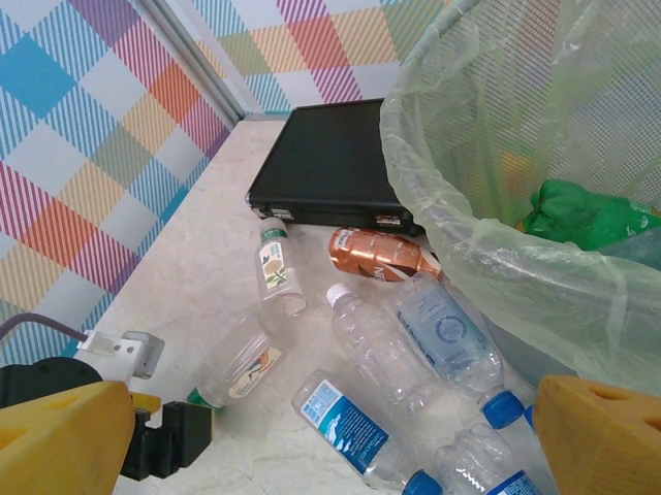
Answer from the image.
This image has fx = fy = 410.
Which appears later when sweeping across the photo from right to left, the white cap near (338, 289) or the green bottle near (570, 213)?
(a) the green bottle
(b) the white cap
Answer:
b
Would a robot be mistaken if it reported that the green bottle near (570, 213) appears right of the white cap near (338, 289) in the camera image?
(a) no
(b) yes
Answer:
a
